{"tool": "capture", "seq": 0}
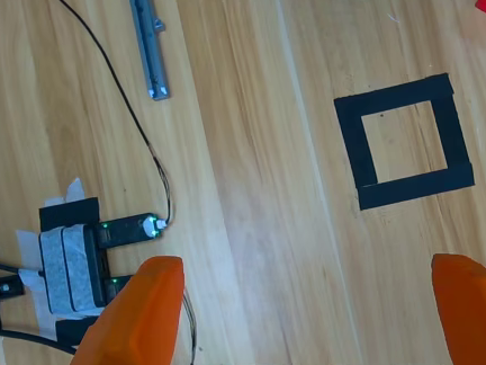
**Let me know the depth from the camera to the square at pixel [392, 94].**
38.9 cm

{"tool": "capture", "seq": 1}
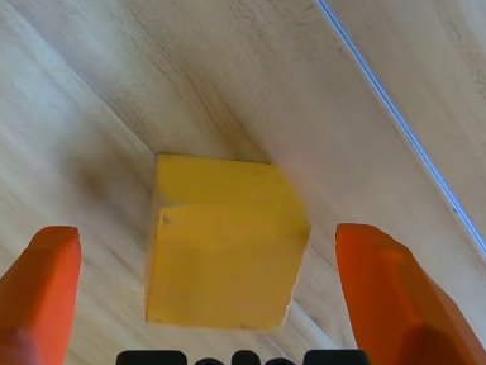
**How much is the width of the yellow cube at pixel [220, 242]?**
4.1 cm

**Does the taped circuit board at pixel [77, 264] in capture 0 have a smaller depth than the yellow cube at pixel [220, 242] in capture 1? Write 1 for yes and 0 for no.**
0

